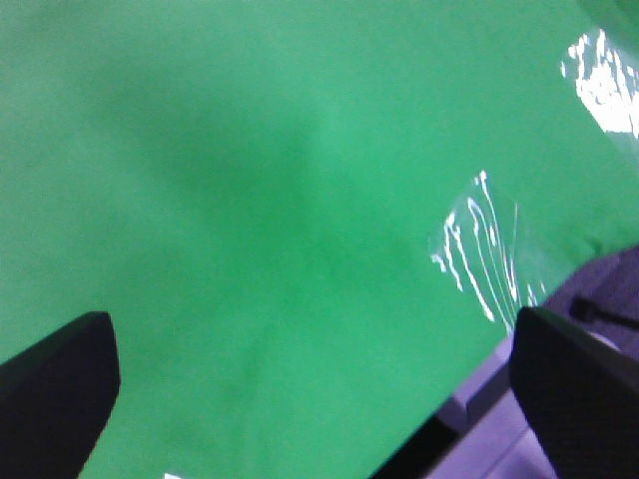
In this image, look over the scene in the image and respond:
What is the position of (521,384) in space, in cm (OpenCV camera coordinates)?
(4.8, 3.9, 11.8)

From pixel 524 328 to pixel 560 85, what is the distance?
0.800ft

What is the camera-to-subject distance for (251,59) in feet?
0.87

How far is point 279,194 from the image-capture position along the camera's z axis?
0.858 ft

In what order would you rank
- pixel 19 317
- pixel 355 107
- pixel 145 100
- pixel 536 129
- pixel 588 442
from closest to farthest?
1. pixel 588 442
2. pixel 19 317
3. pixel 145 100
4. pixel 355 107
5. pixel 536 129

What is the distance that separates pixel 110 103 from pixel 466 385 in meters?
0.24

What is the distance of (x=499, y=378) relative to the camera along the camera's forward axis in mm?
290

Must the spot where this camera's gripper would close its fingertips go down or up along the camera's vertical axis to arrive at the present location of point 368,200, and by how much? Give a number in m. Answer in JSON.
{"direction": "up", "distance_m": 0.042}

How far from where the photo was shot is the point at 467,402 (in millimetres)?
284

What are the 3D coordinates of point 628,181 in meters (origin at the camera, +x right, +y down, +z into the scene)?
(0.196, -0.023, 0.313)

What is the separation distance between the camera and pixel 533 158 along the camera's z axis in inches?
11.76

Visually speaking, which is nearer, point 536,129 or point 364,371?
point 364,371

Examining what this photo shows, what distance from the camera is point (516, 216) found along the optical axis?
0.29 metres

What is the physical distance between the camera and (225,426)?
24.5 cm

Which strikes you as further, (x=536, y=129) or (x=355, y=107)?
(x=536, y=129)

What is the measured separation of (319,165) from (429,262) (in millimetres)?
83

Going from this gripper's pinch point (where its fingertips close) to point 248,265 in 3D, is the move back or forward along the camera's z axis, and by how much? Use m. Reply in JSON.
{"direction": "forward", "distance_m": 0.134}

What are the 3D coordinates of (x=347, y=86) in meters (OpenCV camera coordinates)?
(0.017, -0.074, 0.276)

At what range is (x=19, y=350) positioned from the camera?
22.8cm

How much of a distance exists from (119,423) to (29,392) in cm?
16.9

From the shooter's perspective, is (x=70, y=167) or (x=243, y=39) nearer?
(x=70, y=167)

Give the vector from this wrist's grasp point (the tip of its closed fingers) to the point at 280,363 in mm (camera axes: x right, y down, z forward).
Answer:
(-19, 43, 133)

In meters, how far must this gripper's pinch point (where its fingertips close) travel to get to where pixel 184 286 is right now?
0.14

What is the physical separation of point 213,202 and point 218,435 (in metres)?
0.12

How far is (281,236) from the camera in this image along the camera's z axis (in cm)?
26.0

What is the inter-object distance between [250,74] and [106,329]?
18.2 cm

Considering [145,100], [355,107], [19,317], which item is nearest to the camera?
[19,317]
